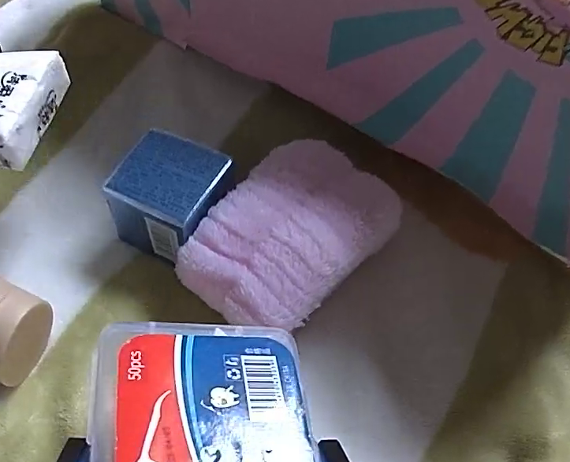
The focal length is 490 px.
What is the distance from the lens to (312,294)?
0.154 m

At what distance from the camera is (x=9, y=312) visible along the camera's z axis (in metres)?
0.132

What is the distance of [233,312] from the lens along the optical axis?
0.156 m

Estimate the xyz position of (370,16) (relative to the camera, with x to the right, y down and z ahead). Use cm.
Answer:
(3.5, -8.3, 17.1)

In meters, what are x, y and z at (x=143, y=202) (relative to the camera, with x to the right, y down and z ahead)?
(-0.049, -0.011, 0.164)

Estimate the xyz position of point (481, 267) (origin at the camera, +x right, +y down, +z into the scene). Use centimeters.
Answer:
(8.5, 1.2, 19.7)

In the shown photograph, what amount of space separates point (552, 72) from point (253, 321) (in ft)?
0.436

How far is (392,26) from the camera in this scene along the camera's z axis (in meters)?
0.168

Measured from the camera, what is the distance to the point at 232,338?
11.5cm

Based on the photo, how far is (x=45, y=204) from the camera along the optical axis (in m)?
0.195

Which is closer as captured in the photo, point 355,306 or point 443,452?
point 443,452

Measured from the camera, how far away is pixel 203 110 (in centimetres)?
22.7

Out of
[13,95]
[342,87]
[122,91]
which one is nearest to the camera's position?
[13,95]

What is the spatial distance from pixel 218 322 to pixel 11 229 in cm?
10.1

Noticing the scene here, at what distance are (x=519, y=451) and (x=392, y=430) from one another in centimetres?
5.4

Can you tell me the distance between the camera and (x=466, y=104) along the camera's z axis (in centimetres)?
17.1

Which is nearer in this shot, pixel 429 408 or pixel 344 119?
pixel 429 408

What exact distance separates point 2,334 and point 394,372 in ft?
0.443

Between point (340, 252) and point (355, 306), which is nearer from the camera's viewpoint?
point (340, 252)

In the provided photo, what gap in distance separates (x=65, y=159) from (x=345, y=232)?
0.135 meters

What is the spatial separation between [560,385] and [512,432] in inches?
1.34

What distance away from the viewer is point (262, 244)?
159mm

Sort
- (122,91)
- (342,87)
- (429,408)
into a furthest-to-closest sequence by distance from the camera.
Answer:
(122,91) > (342,87) > (429,408)
